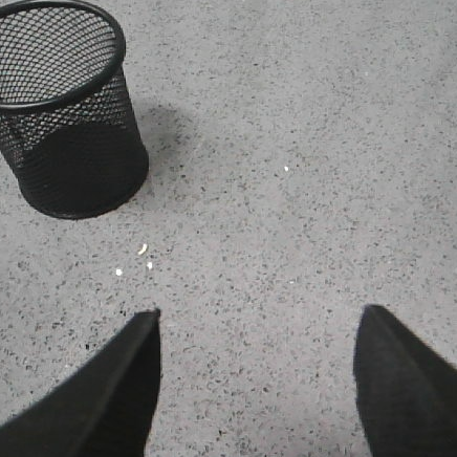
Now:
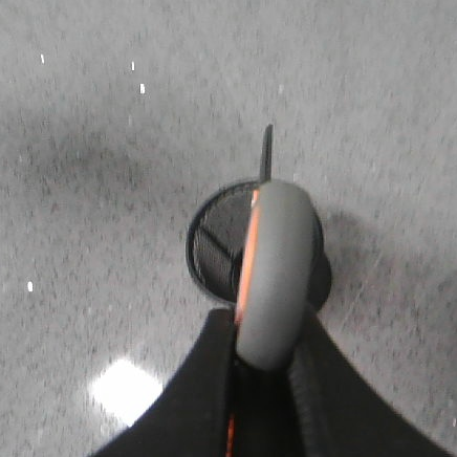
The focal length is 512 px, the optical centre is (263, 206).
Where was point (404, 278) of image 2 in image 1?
[229, 155]
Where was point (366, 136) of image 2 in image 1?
[184, 43]
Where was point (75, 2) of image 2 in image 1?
out of view
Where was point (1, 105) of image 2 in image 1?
out of view
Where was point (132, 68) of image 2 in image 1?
out of view
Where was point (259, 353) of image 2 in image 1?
moved
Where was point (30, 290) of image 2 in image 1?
out of view
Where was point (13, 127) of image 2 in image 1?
out of view
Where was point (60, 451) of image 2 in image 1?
out of view
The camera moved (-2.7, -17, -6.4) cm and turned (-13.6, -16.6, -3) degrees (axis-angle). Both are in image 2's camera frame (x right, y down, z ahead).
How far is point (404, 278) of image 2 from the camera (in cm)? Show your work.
In image 1: (229, 155)
Lens distortion: small
With the camera's turn undone = (229, 155) rotated by (13.6, 16.6, 3) degrees = (389, 25)
Parallax in y = 25 − 278 = -253 px
Pixels from centre = 25 − 206 = -181 px
Depth = (focal length × move down − pixels from centre × move ahead) ÷ parallax = (512 × (-17) − (-181) × (-6.4)) ÷ (-253) = (-8704 − 1158.4) ÷ (-253) = -9862.4 ÷ (-253) = 39.0 cm
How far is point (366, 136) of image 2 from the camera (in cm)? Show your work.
In image 1: (184, 43)
Lens distortion: small
With the camera's turn undone = (184, 43) rotated by (13.6, 16.6, 3) degrees = (347, -106)
Parallax in y = -106 − 136 = -242 px
Pixels from centre = -106 − 206 = -312 px
Depth = (focal length × move down − pixels from centre × move ahead) ÷ parallax = (512 × (-17) − (-312) × (-6.4)) ÷ (-242) = (-8704 − 1996.8) ÷ (-242) = -10700.8 ÷ (-242) = 44.2 cm
